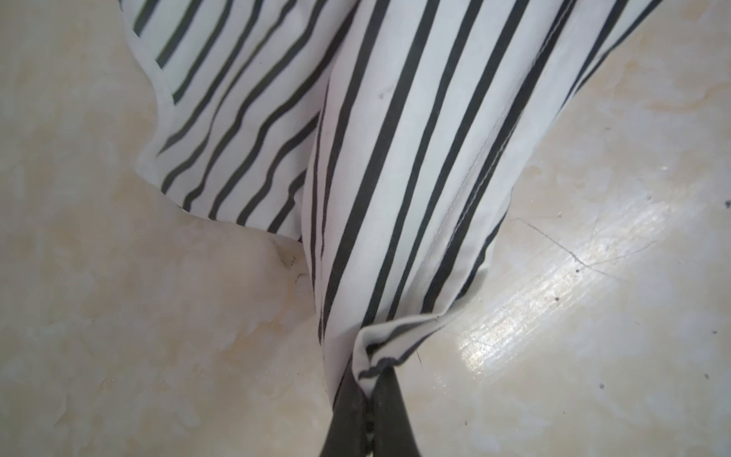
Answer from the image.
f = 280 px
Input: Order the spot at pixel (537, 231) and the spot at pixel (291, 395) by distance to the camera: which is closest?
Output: The spot at pixel (537, 231).
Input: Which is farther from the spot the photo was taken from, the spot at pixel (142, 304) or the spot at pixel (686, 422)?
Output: The spot at pixel (142, 304).
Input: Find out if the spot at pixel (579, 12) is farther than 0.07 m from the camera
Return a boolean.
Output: True
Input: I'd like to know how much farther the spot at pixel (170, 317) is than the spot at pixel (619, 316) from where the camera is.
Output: 0.041 m.
